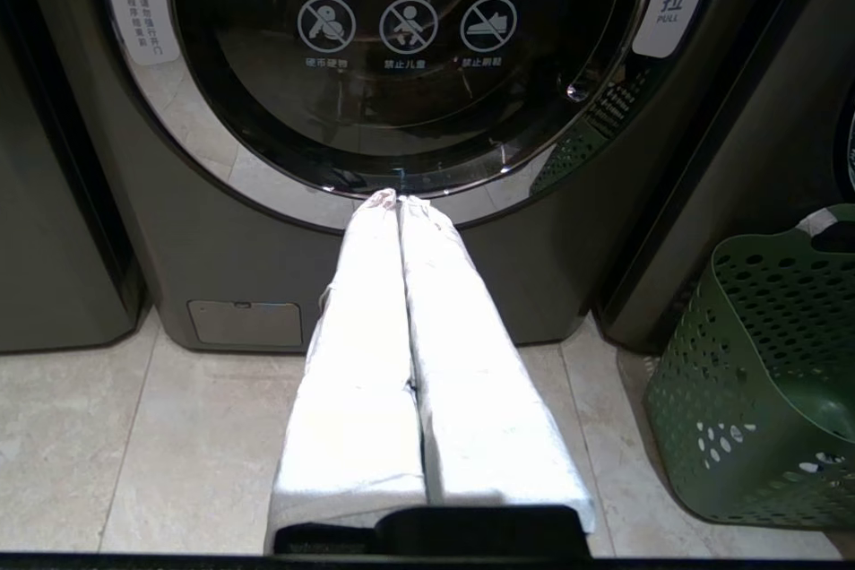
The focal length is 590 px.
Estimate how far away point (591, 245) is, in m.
0.770
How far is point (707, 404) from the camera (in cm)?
68.6
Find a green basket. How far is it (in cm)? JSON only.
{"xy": [807, 358], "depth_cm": 84.7}
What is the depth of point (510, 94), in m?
0.596
